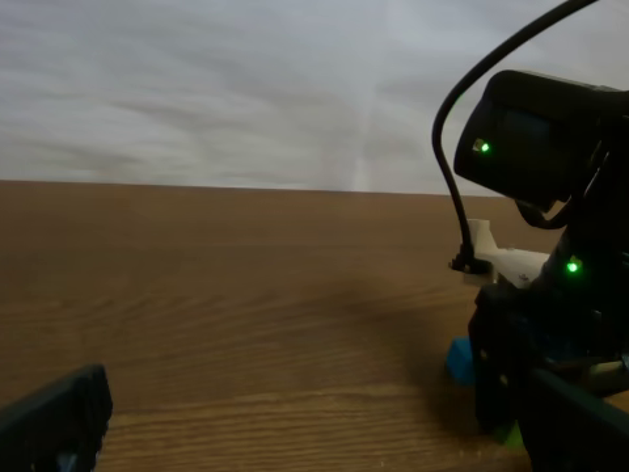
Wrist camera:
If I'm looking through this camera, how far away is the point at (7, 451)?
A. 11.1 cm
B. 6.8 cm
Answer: B. 6.8 cm
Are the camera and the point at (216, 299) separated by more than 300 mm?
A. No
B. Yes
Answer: B. Yes
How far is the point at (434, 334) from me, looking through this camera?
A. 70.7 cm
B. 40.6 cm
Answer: B. 40.6 cm
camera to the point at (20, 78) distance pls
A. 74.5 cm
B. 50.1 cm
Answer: B. 50.1 cm
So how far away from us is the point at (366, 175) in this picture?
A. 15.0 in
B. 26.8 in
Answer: B. 26.8 in
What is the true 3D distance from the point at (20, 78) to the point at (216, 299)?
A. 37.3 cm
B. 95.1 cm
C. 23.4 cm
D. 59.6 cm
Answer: A. 37.3 cm
